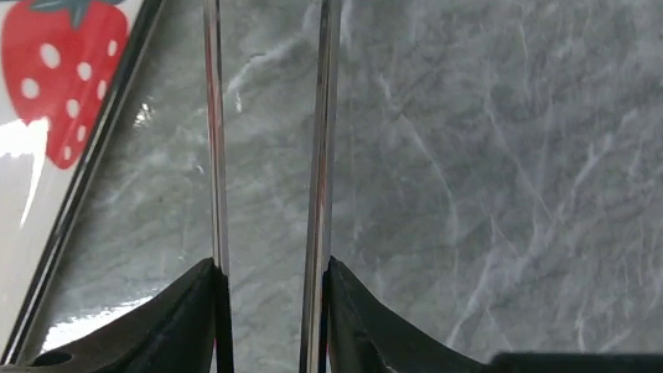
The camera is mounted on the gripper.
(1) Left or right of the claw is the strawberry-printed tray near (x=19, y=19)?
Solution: left
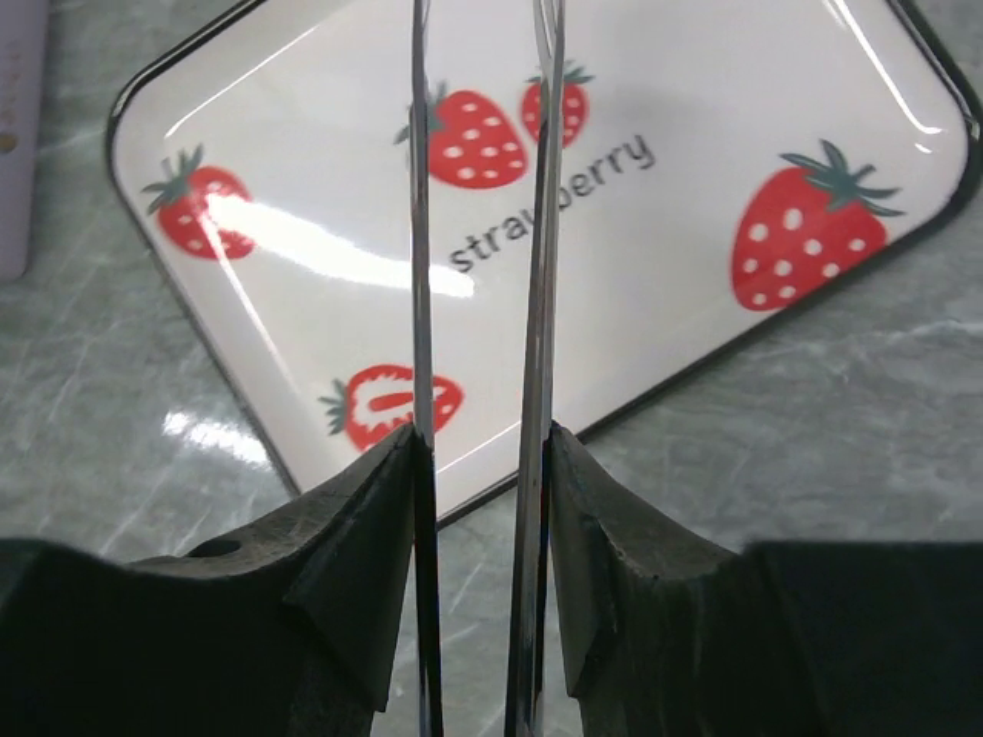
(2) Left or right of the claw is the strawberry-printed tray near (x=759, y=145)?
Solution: right
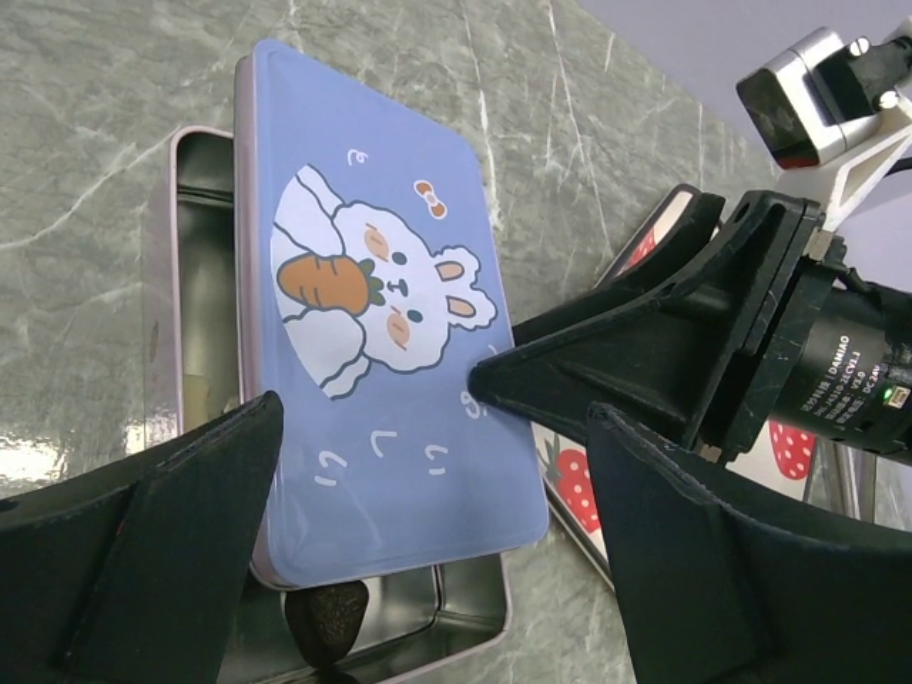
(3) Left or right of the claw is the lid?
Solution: left
